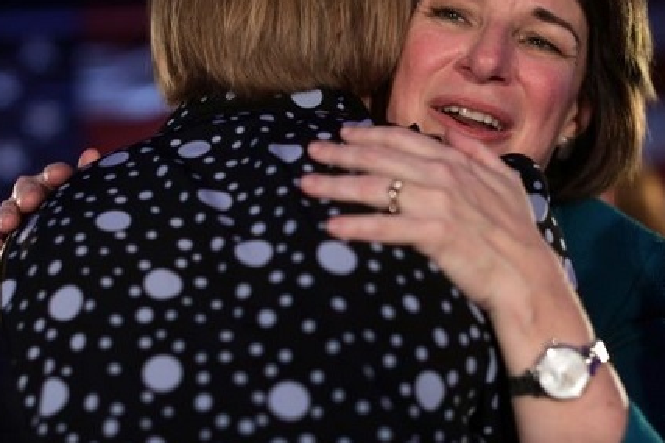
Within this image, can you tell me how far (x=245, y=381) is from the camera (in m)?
1.39

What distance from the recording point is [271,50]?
1568mm

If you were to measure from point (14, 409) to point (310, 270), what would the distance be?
0.90ft

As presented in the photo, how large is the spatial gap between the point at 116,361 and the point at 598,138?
46.5 inches

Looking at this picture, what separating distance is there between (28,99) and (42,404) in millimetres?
5482

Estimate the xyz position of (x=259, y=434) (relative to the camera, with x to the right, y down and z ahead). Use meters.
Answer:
(-0.06, 0.17, 1.38)

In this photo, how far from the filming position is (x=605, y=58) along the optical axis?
2386 mm

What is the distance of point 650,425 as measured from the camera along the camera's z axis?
1.76 meters

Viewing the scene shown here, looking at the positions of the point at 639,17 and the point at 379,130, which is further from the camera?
the point at 639,17

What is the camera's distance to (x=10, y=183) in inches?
260

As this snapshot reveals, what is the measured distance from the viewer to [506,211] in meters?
1.58

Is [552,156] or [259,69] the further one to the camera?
[552,156]

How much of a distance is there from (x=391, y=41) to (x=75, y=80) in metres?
5.39

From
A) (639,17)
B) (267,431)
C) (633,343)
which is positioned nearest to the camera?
(267,431)

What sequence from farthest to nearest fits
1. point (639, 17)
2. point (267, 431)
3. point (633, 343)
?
point (639, 17), point (633, 343), point (267, 431)

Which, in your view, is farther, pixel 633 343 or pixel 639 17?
pixel 639 17

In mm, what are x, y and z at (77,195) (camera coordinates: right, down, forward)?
(-227, -23, 1514)

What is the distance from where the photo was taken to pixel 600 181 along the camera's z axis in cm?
240

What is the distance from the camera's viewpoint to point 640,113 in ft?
8.07

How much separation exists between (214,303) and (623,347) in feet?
2.49

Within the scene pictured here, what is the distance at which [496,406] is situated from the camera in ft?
5.00

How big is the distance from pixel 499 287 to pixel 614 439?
18cm

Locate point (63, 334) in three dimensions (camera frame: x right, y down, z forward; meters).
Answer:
(-0.23, 0.10, 1.43)
